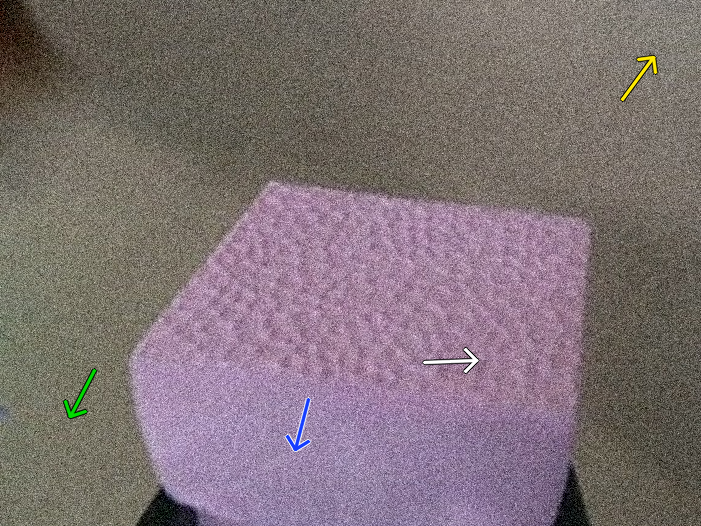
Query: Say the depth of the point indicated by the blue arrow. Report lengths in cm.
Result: Roughly 13.0 centimeters from the viewpoint.
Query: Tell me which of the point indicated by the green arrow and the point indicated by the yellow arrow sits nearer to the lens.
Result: The nearer one is the point indicated by the yellow arrow.
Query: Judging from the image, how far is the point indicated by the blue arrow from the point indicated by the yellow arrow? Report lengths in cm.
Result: Approximately 16.6 centimeters.
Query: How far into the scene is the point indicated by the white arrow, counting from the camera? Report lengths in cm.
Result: Roughly 12.7 centimeters from the viewpoint.
